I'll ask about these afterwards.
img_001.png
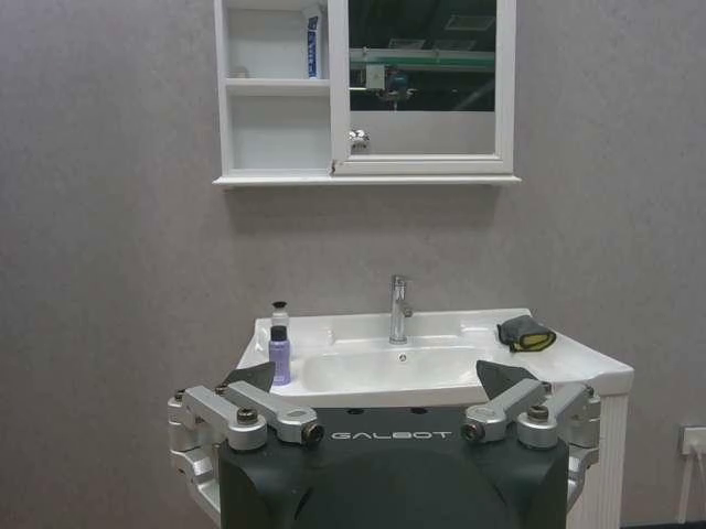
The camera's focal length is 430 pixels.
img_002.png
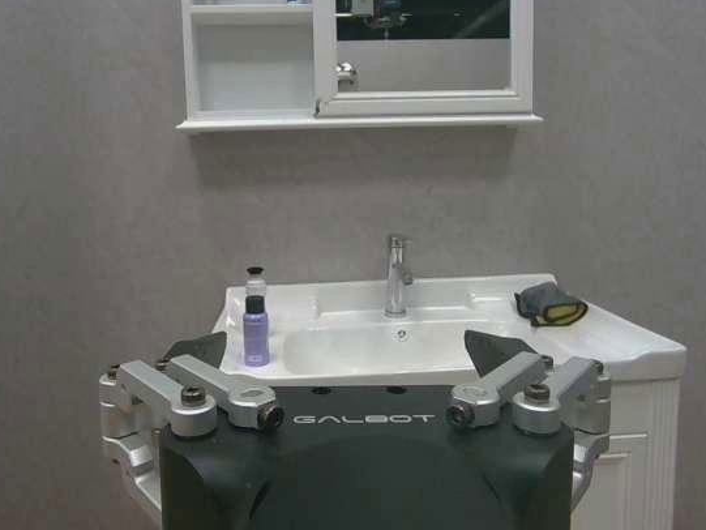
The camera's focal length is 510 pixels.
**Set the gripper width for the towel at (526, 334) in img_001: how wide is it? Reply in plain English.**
Roughly 14.8 cm.

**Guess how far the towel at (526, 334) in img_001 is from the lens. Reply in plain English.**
The towel at (526, 334) in img_001 sits about 110.8 cm away.

